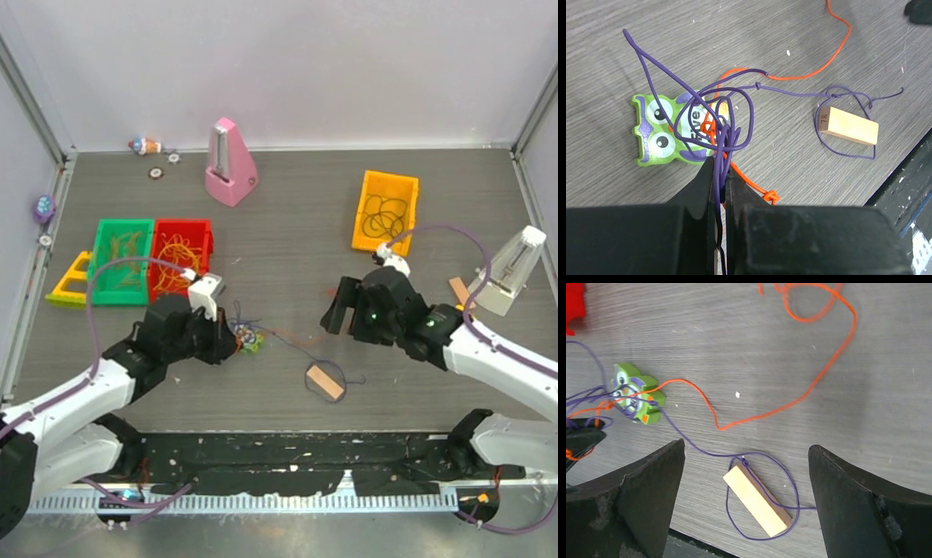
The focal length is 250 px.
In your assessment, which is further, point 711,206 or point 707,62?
point 707,62

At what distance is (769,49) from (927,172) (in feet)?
0.94

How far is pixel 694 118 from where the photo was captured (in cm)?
17.7

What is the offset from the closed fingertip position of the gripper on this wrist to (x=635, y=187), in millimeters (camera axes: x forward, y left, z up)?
(23, 66, -17)

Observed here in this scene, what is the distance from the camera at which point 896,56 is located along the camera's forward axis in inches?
13.09

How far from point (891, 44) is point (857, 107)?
11.0 centimetres

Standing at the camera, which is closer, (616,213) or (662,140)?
(616,213)

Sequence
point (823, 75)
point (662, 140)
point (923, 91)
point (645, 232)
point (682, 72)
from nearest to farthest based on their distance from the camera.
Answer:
point (645, 232) → point (662, 140) → point (682, 72) → point (823, 75) → point (923, 91)

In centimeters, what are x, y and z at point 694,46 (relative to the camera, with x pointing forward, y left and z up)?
(19.8, 4.4, 7.4)

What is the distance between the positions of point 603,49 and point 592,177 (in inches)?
3.49

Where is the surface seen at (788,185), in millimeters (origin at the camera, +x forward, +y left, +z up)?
(239, -37, -45)

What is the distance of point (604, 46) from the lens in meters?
0.16

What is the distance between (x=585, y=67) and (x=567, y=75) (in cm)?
1.2

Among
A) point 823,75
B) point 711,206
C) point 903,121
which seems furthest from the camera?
point 903,121

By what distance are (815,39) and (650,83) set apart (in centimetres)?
17.7

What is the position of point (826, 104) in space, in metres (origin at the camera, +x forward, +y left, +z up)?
(0.268, -0.082, 0.035)

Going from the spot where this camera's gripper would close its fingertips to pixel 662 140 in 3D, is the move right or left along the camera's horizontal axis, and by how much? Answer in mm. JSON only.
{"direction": "left", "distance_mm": 43}

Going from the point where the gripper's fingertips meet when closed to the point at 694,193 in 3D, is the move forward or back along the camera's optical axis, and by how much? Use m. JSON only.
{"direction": "back", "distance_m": 0.057}

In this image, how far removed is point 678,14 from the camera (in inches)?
7.54

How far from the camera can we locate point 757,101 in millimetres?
225

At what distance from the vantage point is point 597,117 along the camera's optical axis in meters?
0.16

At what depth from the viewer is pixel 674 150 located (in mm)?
168

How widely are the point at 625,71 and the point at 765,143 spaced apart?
13.0 centimetres

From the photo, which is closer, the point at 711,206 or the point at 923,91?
the point at 711,206

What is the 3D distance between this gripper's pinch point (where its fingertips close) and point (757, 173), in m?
0.08

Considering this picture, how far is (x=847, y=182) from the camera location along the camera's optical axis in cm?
27.9

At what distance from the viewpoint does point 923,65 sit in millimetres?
363
